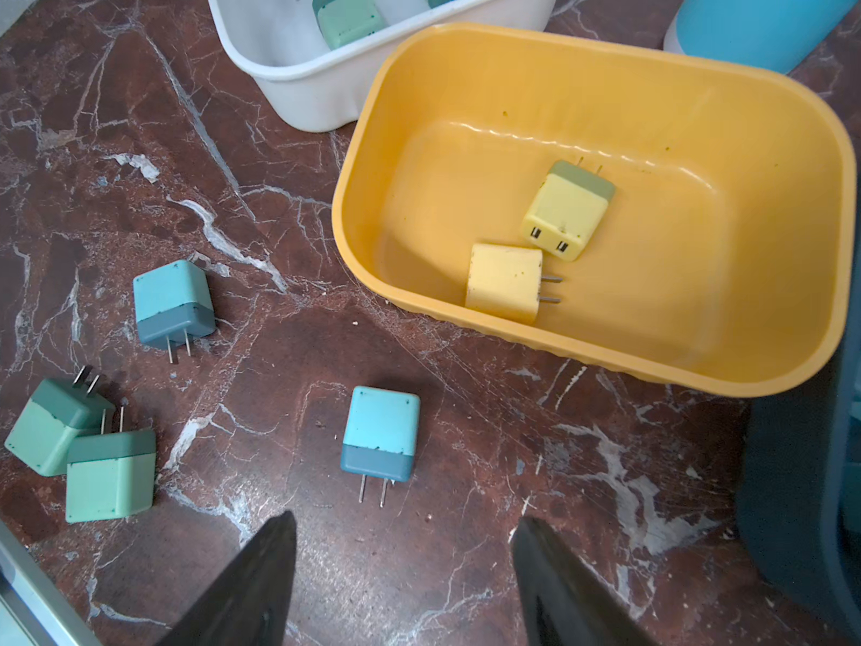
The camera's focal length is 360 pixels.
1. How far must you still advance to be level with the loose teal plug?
Roughly 9.6 cm ahead of the tips.
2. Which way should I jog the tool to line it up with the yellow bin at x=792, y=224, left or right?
Right!
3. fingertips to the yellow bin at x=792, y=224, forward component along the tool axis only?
About 13.2 cm, forward only.
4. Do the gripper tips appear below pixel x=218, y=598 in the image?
No.
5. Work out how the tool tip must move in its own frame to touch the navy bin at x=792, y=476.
Shift 17.6 cm right, 4.2 cm down and 5.7 cm forward.
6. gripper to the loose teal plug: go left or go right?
From what I can see, left.
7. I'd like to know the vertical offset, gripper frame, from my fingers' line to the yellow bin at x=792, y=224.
4.7 cm up.
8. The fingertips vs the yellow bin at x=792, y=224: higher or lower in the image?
In the image, the fingertips appear lower than the yellow bin at x=792, y=224.
